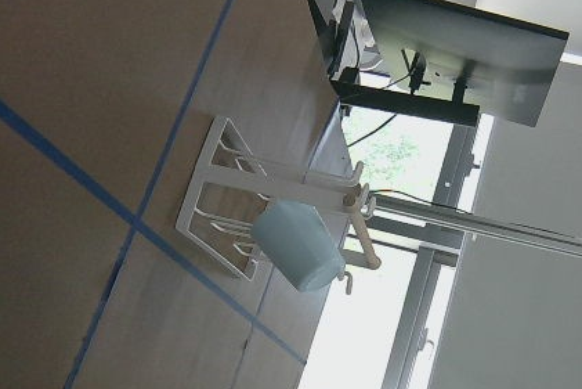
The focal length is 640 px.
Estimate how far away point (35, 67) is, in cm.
42.2
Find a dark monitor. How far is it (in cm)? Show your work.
Position in the image: (492, 62)
Edge pixels: (372, 33), (551, 79)
Apparent span = √((551 − 372)² + (79 − 33)²) = 185 px
Actual span ≈ 31.2 cm
Depth = focal length × actual span / apparent span = 640 × 31.2 / 185 = 107.9 cm
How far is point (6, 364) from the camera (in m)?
0.463
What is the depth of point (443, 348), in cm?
257.7
